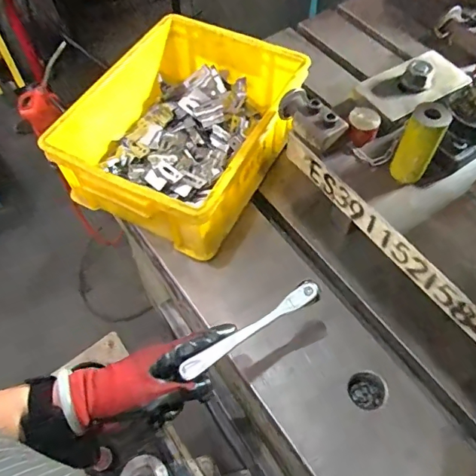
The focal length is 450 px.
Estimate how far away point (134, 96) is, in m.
0.62
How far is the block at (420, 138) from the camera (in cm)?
52.0
